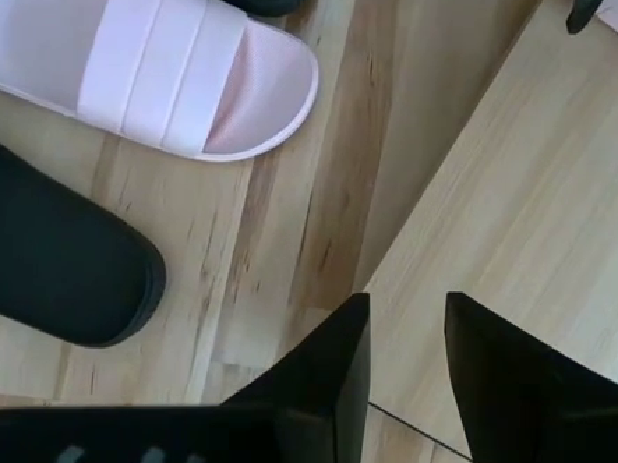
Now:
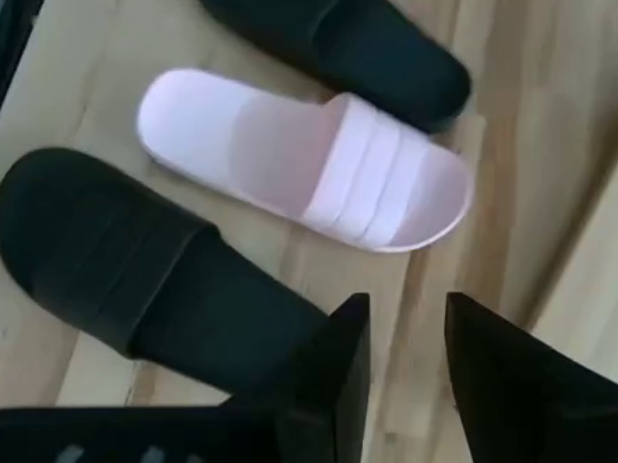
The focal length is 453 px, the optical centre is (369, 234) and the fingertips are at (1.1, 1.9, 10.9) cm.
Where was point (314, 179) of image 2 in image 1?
[82, 65]
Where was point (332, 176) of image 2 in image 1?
[105, 62]
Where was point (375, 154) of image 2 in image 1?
[166, 34]
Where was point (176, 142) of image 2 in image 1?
out of view
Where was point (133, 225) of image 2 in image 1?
out of view
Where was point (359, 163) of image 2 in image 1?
[142, 46]
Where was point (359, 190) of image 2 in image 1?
[148, 80]
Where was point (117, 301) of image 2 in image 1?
out of view
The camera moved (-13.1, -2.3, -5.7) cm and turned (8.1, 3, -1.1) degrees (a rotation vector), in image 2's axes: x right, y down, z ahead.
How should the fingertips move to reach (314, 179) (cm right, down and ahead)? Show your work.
Match in image 1: (82, 65)
Lens distortion: small
Without the rotation = (82, 65) rotated by (-8.1, -3, 1.1) degrees = (64, 125)
Parallax in x = 64 - 314 = -250 px
Pixels from centre = 64 - 369 = -305 px
Depth = (focal length * move right - pixels from centre * move ahead) / parallax = (453 * (-13.1) - (-305) * (-5.7)) / (-250) = (-5934.3 - 1738.5) / (-250) = -7672.8 / (-250) = 30.7 cm
Right of the camera = (x - centre x) * depth / focal length = (314 - 369) * 30.7 / 453 = -3.7 cm
Down from the camera = (y - centre y) * depth / focal length = (179 - 234) * 30.7 / 453 = -3.7 cm
From the fingertips = (right, down, depth) - fingertips = (-3.7, -3.7, 30.7) - (1.1, 1.9, 10.9) = (-4.8, -5.6, 19.8) cm
Would the fingertips close on that exact spot? no
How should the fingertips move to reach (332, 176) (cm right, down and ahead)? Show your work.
Match in image 1: (105, 62)
Lens distortion: small
Without the rotation = (105, 62) rotated by (-8.1, -3, 1.1) degrees = (87, 123)
Parallax in x = 87 - 332 = -245 px
Pixels from centre = 87 - 369 = -282 px
Depth = (focal length * move right - pixels from centre * move ahead) / parallax = (453 * (-13.1) - (-282) * (-5.7)) / (-245) = (-5934.3 - 1607.4) / (-245) = -7541.7 / (-245) = 30.8 cm
Right of the camera = (x - centre x) * depth / focal length = (332 - 369) * 30.8 / 453 = -2.5 cm
Down from the camera = (y - centre y) * depth / focal length = (176 - 234) * 30.8 / 453 = -3.9 cm
From the fingertips = (right, down, depth) - fingertips = (-2.5, -3.9, 30.8) - (1.1, 1.9, 10.9) = (-3.6, -5.8, 19.9) cm
Would the fingertips close on that exact spot? no
